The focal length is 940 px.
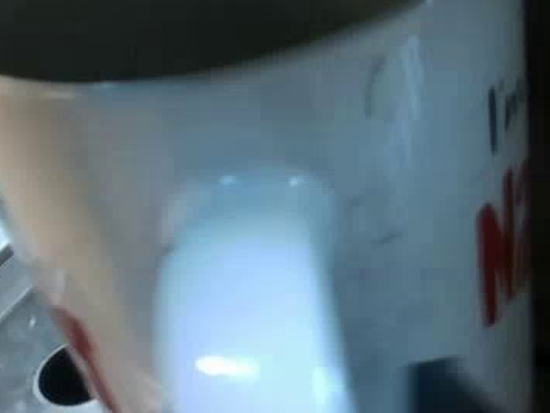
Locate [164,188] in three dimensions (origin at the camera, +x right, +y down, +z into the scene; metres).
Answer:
(-0.012, -0.002, 0.102)

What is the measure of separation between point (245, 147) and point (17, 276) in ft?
0.503

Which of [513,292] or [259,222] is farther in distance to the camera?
[513,292]

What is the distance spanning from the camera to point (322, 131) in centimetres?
10.2

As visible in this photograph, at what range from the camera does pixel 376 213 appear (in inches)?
4.36

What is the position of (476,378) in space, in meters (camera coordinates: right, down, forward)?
(0.030, 0.026, 0.141)

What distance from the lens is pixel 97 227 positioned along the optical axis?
11.0 centimetres

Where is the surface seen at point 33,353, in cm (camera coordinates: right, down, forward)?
(-5.3, 3.3, 20.9)

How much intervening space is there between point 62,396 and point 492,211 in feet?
0.369

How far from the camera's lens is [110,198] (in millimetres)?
105

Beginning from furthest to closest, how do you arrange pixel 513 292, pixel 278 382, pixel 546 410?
pixel 546 410 → pixel 513 292 → pixel 278 382

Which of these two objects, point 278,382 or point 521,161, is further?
point 521,161

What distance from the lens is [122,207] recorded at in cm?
10.5

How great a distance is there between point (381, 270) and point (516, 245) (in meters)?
0.030

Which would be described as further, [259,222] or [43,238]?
[43,238]

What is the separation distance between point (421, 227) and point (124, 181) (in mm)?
37

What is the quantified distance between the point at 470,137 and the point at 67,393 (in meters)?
0.119

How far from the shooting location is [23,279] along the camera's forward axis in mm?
236

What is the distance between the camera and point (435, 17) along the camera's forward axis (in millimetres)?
104

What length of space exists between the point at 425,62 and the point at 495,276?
40 millimetres

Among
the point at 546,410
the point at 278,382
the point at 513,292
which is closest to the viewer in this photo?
the point at 278,382

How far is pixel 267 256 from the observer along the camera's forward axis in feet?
0.310

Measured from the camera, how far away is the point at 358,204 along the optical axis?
0.357 feet
